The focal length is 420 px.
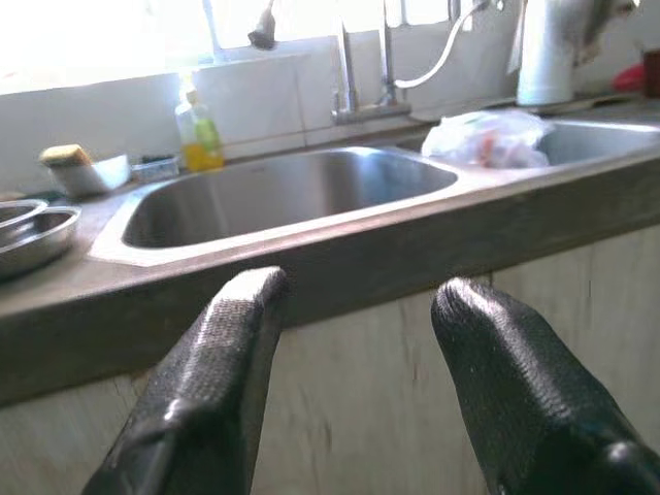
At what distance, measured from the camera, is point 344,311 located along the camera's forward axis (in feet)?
1.362

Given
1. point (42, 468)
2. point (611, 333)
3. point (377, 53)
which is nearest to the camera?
point (42, 468)

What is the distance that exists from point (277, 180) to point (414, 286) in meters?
0.483

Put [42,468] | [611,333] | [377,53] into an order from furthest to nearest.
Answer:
1. [377,53]
2. [611,333]
3. [42,468]

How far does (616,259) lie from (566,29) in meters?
0.558

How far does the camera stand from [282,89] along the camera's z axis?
84.2cm

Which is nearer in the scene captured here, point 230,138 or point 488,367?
point 488,367

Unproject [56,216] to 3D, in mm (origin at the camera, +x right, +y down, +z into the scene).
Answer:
(-309, -31, 467)

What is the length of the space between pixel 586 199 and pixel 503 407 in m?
0.454

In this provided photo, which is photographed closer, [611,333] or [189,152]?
[611,333]

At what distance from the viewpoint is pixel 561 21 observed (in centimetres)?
82.3

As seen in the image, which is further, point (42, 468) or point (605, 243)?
point (605, 243)

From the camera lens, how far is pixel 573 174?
1.471ft

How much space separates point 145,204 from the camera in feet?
2.100

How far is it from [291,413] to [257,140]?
1.899ft

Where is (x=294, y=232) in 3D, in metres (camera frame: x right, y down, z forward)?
(-0.037, -0.011, 0.398)

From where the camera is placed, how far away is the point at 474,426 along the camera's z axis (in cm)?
8.2

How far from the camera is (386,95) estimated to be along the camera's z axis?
80.6 centimetres

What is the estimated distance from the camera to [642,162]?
454mm

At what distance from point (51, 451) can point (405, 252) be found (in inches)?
14.93

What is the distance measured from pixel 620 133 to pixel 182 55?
82.2cm

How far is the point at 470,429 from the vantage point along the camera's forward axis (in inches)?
3.33

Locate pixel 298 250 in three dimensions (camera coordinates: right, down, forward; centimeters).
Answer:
(-3.1, 0.5, 36.9)
